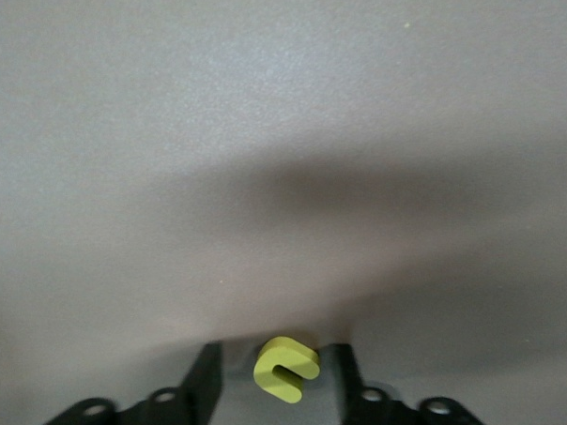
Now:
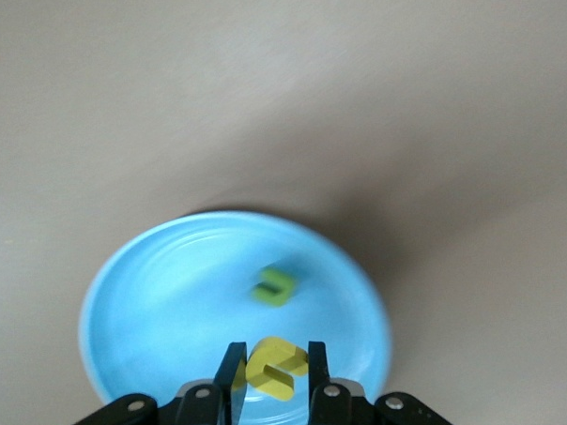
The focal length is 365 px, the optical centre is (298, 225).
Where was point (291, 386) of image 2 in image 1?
moved
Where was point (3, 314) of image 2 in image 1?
out of view
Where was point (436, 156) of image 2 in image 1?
[30, 196]
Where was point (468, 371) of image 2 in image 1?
out of view
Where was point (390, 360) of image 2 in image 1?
out of view
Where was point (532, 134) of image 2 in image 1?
[173, 202]
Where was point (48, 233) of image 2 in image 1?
out of view
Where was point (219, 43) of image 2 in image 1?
out of view
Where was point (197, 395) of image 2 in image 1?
on the gripper
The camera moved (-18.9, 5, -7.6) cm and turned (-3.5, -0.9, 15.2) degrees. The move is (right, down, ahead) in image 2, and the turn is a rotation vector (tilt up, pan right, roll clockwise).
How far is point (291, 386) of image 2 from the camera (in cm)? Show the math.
Match in image 1: it moved, so can't triangulate
Depth by eye ≈ 15.2 cm
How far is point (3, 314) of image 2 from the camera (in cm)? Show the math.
Match in image 1: out of view, so can't triangulate
Depth by eye ≈ 25.3 cm
